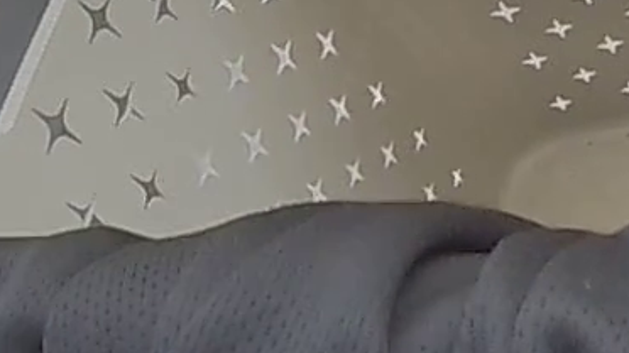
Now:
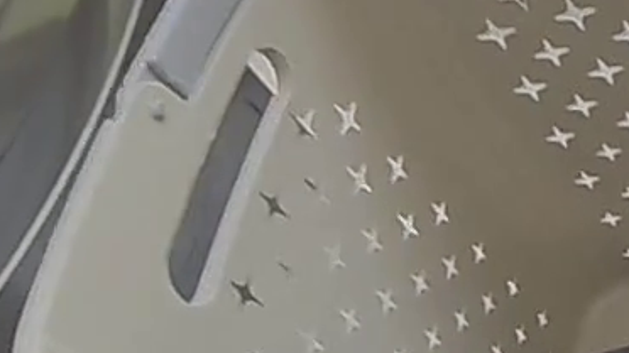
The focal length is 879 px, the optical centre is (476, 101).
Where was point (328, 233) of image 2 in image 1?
[177, 61]
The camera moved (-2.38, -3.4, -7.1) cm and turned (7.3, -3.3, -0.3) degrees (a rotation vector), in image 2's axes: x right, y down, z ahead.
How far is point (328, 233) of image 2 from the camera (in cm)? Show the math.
Same point in image 1: (177, 61)
Lens distortion: too large to triangulate
Estimated depth ≈ 37.6 cm
